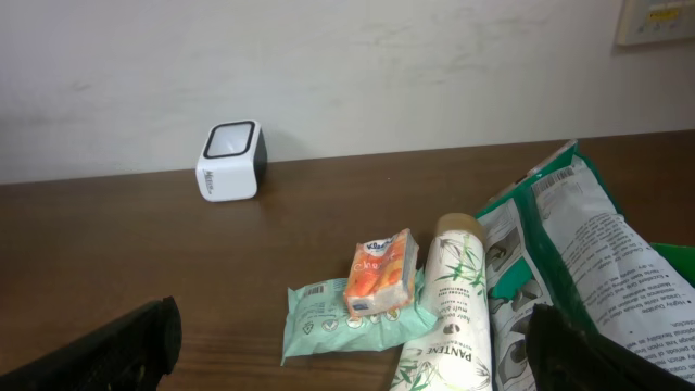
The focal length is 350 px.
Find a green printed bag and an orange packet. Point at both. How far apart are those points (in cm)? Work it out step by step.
Green printed bag: pixel (588, 250), depth ≈ 21.8 cm
Orange packet: pixel (382, 270), depth ≈ 26.8 cm
Offset in the image plane ≈ 12.5 cm
Depth offset = 26.8 - 21.8 = 5.0 cm
Distance = √(offset in the image plane² + depth offset²) = √(12.5² + 5.0²) = 13.5 cm
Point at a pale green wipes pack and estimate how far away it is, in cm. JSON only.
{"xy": [325, 315], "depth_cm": 27.6}
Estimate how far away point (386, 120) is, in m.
0.591
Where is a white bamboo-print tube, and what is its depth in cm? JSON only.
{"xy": [451, 304], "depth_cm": 25.9}
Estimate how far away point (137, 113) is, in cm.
62.9
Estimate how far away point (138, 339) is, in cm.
8.1
